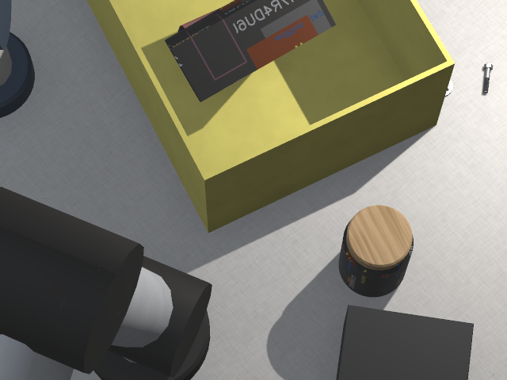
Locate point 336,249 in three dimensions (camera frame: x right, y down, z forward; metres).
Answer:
(0.095, 0.068, 1.735)

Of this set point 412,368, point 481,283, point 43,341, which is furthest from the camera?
point 481,283

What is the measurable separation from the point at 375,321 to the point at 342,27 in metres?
0.40

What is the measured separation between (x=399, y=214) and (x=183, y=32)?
32.0cm

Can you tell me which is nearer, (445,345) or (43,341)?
(43,341)

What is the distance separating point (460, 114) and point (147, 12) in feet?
1.30

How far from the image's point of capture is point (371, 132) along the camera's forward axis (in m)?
1.70

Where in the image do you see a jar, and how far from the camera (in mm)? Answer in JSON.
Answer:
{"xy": [375, 251], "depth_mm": 1619}

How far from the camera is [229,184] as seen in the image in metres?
1.63

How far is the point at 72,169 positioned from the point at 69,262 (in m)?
0.67

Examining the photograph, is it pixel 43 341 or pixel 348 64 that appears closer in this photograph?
pixel 43 341

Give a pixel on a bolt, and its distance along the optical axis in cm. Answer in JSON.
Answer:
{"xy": [487, 74], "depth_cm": 180.5}

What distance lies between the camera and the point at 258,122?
1.79 metres

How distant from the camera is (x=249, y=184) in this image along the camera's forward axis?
1.66 metres

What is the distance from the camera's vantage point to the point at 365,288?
1.68 metres

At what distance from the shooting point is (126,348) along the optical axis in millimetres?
1561

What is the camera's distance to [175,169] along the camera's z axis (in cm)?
176.3

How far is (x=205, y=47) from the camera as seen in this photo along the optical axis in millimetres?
1643

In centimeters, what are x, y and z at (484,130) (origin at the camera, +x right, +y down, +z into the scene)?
(27.2, -7.1, 178.8)
